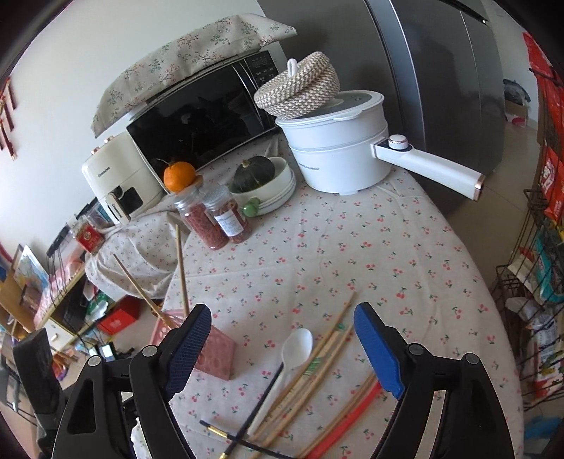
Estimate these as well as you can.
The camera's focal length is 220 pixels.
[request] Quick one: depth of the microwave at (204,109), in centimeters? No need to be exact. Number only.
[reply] 47
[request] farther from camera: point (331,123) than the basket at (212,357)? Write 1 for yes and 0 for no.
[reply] 1
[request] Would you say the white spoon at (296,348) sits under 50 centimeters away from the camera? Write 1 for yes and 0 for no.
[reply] 1
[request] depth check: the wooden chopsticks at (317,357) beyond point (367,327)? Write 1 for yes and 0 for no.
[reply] 1
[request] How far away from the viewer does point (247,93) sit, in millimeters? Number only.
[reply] 478
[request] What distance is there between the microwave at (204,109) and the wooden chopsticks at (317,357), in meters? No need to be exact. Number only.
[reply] 0.61
